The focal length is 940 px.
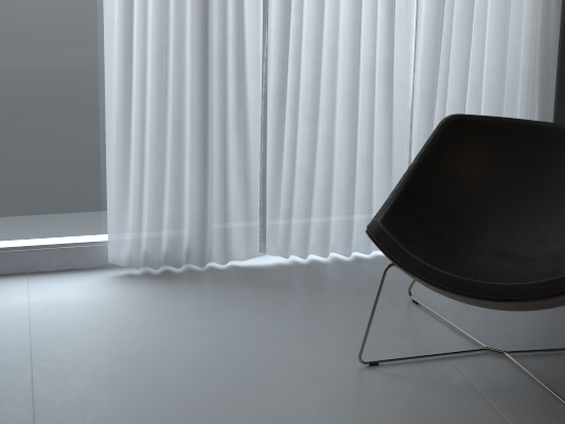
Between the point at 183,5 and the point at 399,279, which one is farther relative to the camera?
the point at 399,279

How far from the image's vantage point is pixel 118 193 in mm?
3552

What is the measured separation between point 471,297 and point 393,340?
0.55 m

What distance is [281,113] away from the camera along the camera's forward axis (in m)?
3.60

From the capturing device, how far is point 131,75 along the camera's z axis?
11.1 feet

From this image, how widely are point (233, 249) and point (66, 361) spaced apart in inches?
39.0

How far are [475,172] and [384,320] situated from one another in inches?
23.6

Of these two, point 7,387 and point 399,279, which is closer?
point 7,387

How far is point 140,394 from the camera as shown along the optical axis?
2.80 meters

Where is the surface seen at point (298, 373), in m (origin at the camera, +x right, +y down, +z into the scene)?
(0.04, 0.49, 2.97)

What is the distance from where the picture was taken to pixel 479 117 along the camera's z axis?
3304mm

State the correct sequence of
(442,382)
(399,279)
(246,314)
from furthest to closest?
(399,279) → (246,314) → (442,382)

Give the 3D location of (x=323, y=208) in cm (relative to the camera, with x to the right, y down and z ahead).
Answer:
(16, -2, 380)

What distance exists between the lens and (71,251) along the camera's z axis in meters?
3.64

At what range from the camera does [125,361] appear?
299 cm

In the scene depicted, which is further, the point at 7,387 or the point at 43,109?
the point at 43,109

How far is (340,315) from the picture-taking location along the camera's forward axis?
338 centimetres

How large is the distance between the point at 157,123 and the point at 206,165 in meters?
0.25

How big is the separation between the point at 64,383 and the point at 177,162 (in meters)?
1.03

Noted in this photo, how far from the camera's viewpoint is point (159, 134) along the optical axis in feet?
11.5

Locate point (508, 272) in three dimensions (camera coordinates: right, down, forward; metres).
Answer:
(0.70, 0.18, 3.05)

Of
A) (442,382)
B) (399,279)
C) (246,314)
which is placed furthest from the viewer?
(399,279)

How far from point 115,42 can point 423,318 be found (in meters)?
1.47
